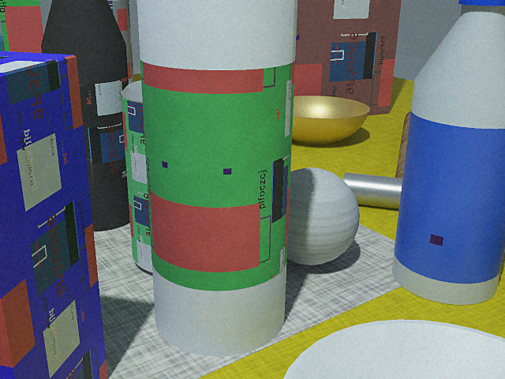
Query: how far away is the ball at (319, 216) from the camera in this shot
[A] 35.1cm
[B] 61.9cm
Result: [A] 35.1cm
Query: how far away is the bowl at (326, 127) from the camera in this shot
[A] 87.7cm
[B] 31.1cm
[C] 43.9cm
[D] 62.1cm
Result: [D] 62.1cm
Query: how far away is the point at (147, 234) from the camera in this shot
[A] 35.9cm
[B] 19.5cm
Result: [A] 35.9cm
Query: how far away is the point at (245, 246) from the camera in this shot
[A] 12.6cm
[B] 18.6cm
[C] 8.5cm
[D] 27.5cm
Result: [D] 27.5cm
